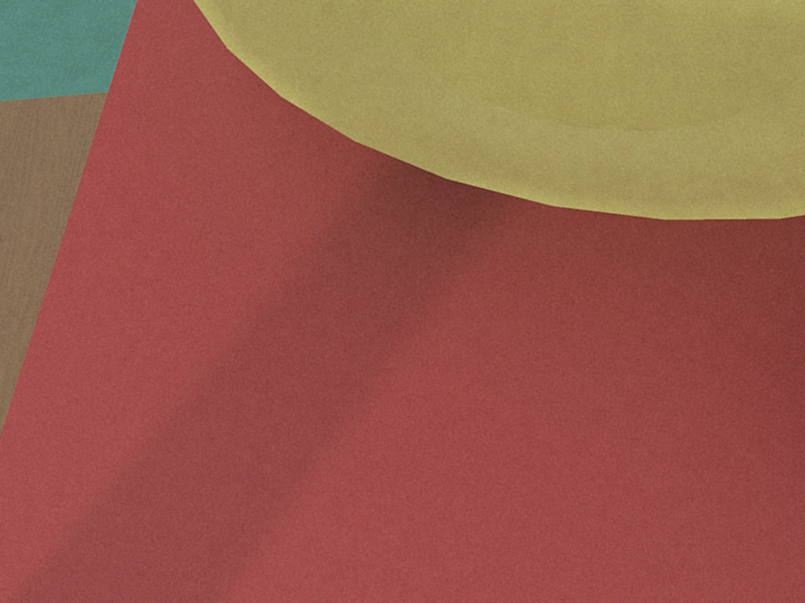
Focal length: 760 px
Looking at this photo, what's the depth of the spot at pixel (163, 370)? (Unit: cm) No need to be exact. Write numbers in words.
Eleven centimetres

Compute the depth of the spot at pixel (228, 259) in camera coordinates. (Unit: cm) No need to be exact. Write numbers in words.
Twelve centimetres

What distance separates the spot at pixel (470, 433) from the camera? (Unit: cm) No need to be exact. Write numbers in words.
Ten centimetres

So how far away from us is the spot at pixel (406, 104) in this picture? (Unit: cm) No need to be exact. Write numbers in words.
Twelve centimetres

